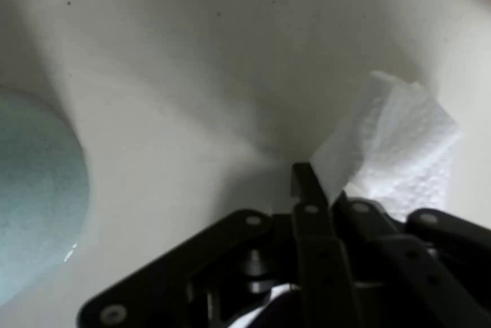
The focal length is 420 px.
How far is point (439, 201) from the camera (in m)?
0.165
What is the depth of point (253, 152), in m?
0.172
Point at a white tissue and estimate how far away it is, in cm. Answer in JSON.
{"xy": [381, 160], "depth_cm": 15.0}
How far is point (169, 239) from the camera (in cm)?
17.5
